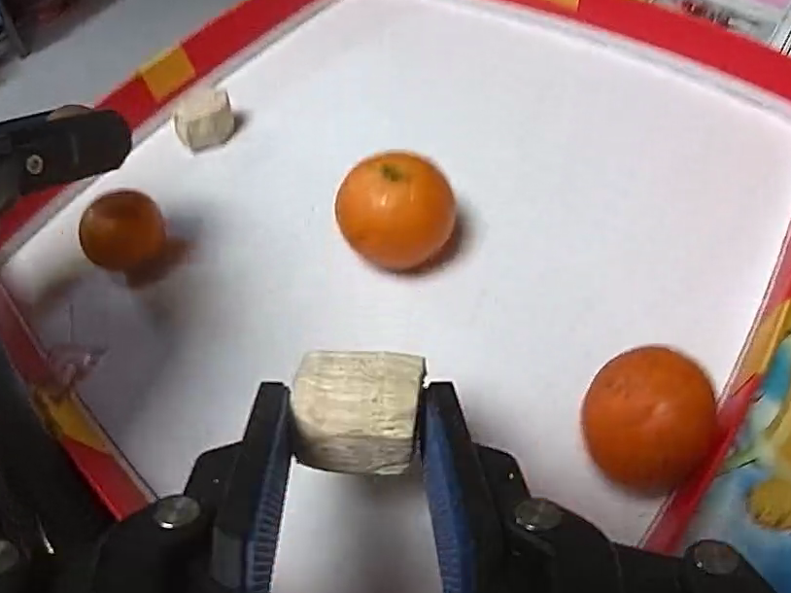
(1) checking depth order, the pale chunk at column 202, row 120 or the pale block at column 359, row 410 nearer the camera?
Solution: The pale block is closer.
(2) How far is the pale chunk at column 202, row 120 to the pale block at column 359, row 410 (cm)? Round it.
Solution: They're about 16 cm apart.
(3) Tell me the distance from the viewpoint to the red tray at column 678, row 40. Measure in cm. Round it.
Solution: Close to 21 cm.
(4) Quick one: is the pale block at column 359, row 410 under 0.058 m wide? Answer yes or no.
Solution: yes
